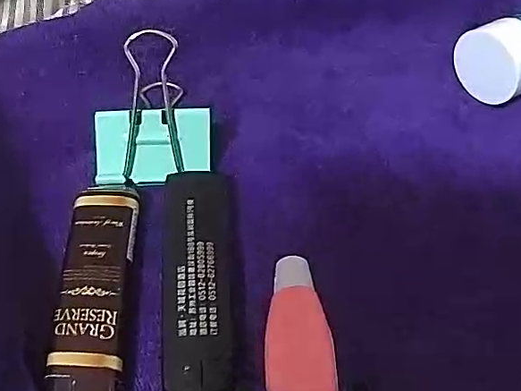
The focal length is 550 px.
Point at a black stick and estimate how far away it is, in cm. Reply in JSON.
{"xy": [198, 293], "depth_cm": 16.0}
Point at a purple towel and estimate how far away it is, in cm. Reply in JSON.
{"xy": [399, 195], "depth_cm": 20.2}
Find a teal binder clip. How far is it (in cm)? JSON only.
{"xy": [152, 141], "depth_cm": 18.3}
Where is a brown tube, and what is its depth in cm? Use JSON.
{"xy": [91, 302], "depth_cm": 15.5}
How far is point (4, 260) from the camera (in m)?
0.154
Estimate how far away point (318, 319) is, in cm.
12.9
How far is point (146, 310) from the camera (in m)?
0.166
